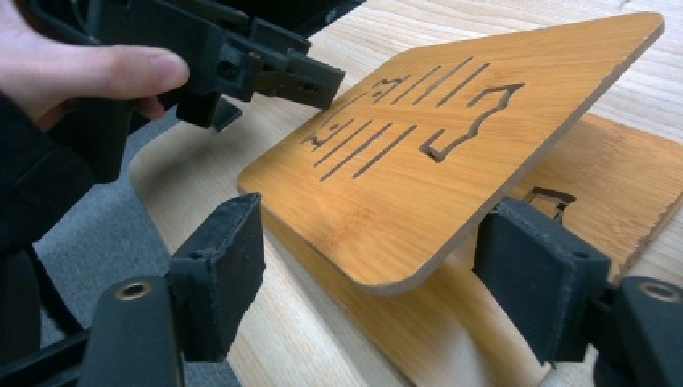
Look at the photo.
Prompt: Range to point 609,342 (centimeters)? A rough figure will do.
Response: 6

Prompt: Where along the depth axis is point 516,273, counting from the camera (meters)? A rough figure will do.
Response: 0.08

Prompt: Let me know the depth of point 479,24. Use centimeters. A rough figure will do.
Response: 24

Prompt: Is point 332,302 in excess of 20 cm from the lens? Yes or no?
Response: No

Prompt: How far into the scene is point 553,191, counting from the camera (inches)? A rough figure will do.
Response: 5

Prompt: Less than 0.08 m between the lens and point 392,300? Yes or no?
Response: No

